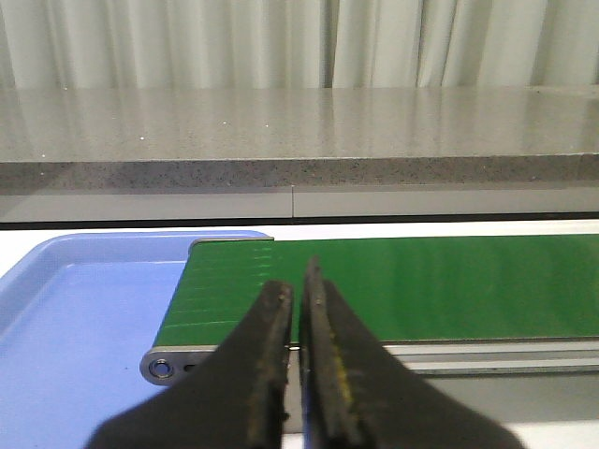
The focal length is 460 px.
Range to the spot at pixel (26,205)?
61.6 centimeters.
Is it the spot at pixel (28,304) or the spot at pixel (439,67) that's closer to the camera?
That would be the spot at pixel (28,304).
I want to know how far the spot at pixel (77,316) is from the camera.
Close to 44.0 centimeters.
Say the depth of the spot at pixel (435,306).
About 34.0 centimeters.
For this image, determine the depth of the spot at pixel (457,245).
42.9 centimeters from the camera.
